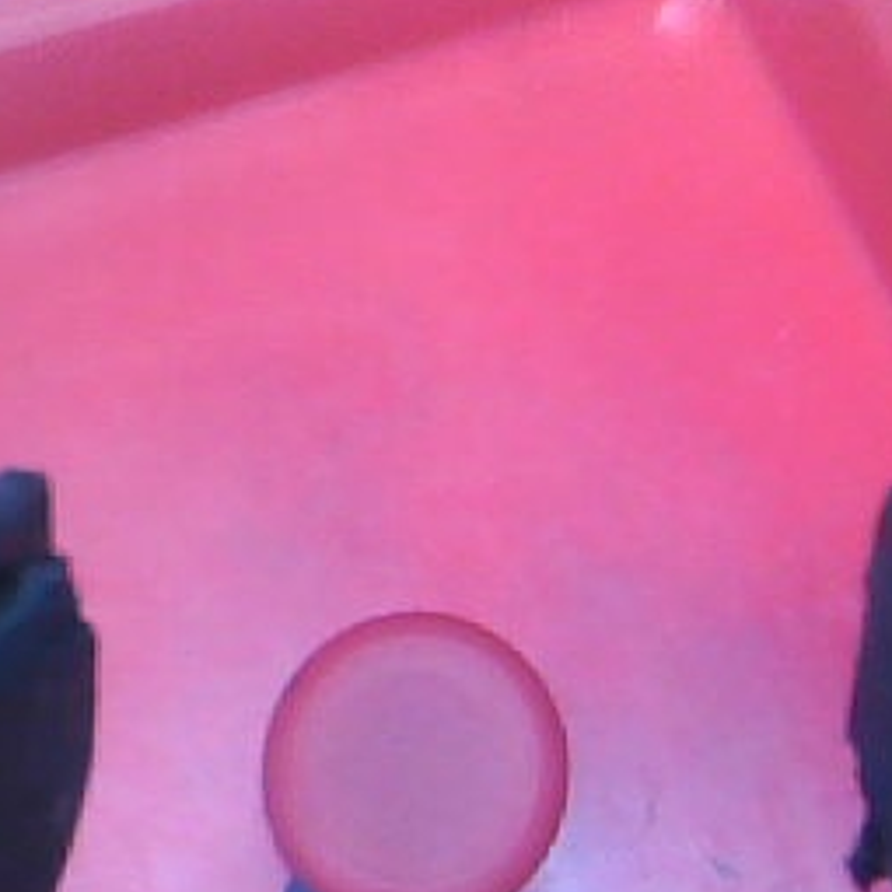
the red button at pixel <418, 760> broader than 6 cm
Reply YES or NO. NO.
